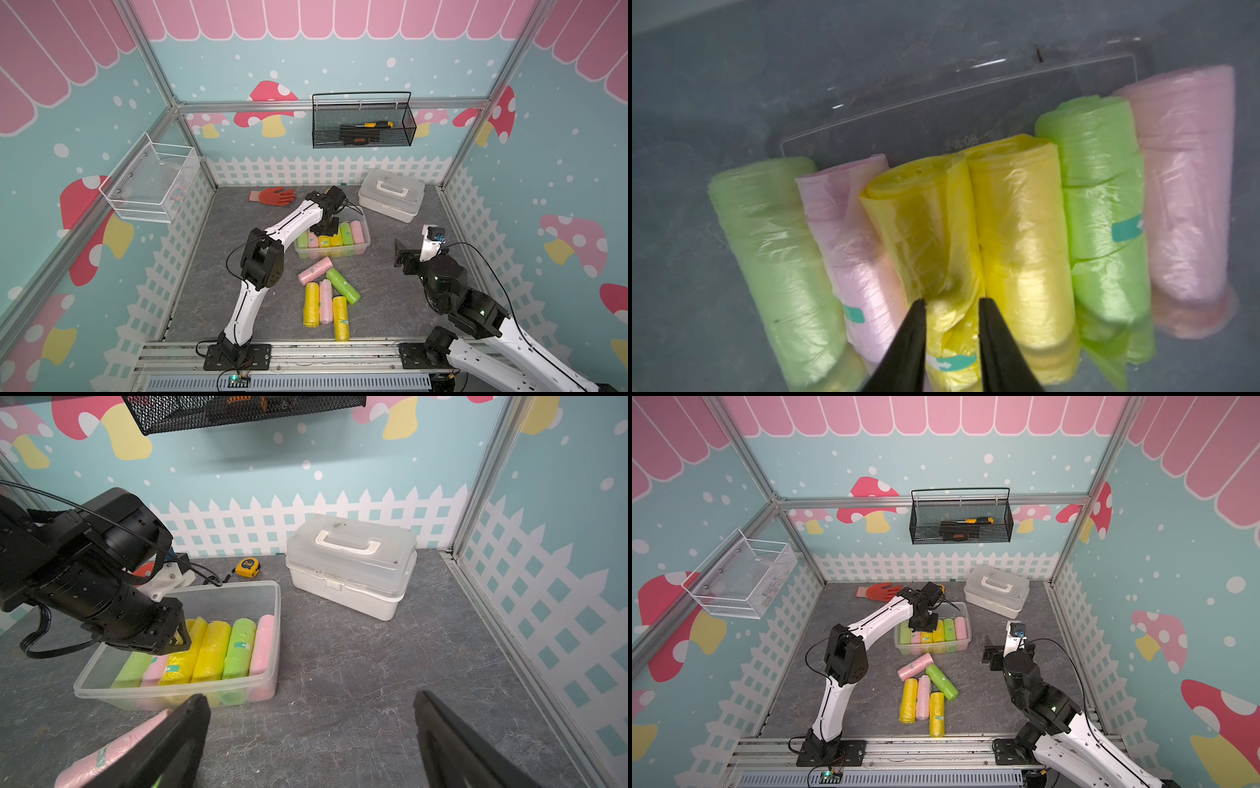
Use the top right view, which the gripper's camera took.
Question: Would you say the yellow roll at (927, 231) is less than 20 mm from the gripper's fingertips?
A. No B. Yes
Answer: A

